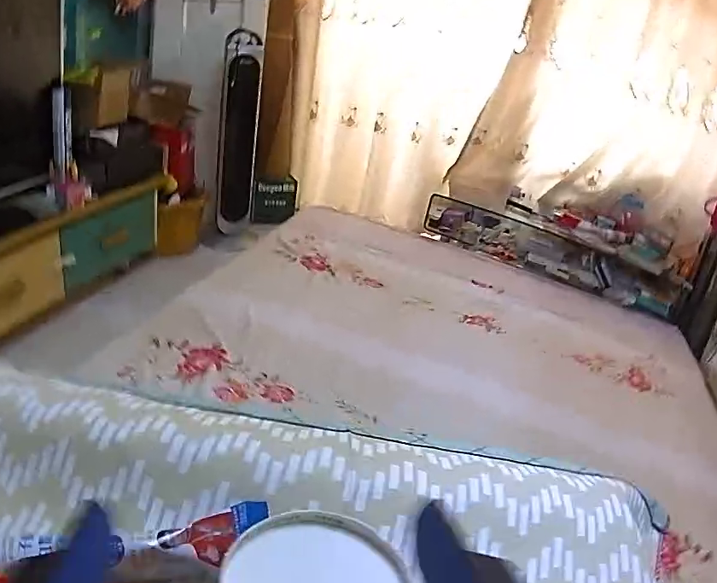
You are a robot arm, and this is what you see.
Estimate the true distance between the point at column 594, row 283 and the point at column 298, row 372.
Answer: 1.50 m
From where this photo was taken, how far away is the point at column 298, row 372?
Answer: 1.24 m
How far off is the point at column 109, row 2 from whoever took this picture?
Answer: 1.83 m
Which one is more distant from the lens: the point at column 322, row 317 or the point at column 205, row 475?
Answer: the point at column 322, row 317
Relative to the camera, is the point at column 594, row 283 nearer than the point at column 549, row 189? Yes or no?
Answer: yes
